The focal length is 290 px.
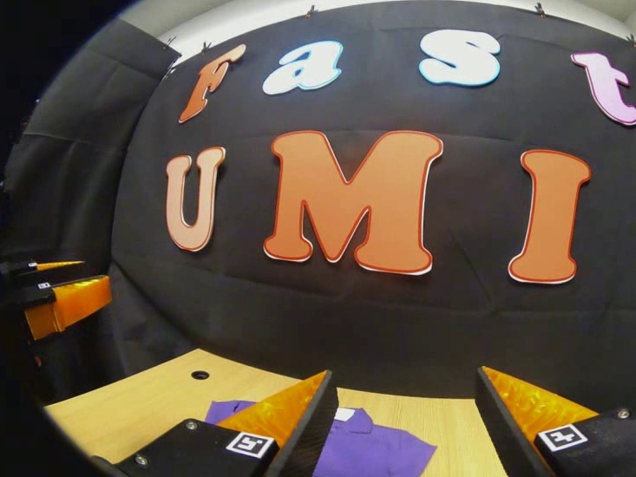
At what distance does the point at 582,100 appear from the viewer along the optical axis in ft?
1.045

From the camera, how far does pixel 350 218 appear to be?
1.686 feet

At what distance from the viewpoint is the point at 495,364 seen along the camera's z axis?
46.3 centimetres

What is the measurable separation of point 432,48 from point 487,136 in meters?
0.285

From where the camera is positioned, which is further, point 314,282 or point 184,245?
point 184,245

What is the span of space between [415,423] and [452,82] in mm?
826

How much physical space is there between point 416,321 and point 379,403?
0.879 feet

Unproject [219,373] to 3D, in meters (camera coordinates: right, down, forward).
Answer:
(-0.300, 0.398, 0.650)

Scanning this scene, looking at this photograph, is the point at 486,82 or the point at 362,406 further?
the point at 362,406

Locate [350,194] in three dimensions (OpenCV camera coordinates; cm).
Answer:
(5.7, -9.2, 50.9)

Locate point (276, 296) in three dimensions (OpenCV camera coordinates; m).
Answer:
(-0.099, 0.145, 0.619)

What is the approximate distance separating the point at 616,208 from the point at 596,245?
4.34 inches

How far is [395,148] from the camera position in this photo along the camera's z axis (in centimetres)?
47.4

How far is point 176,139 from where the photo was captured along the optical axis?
2.357 ft

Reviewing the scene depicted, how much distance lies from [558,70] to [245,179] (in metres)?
0.768

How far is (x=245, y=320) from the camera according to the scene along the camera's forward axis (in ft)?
2.202

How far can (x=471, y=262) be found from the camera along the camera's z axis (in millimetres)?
453

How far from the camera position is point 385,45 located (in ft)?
1.600

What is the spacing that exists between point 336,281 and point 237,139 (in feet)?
1.455

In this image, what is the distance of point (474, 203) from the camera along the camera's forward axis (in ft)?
1.439

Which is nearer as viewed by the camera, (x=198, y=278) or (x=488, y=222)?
(x=488, y=222)
